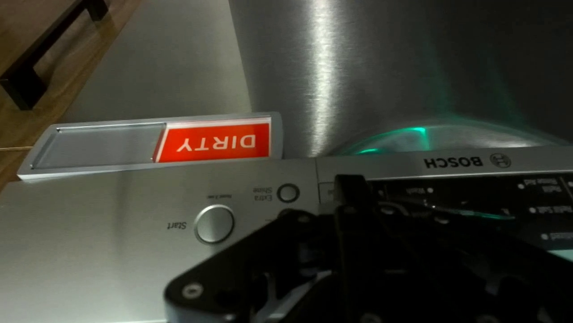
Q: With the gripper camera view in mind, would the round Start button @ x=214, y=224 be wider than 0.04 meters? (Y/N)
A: N
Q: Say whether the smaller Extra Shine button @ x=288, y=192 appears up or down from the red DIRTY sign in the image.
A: down
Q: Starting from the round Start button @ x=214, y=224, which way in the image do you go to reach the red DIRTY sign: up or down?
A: up
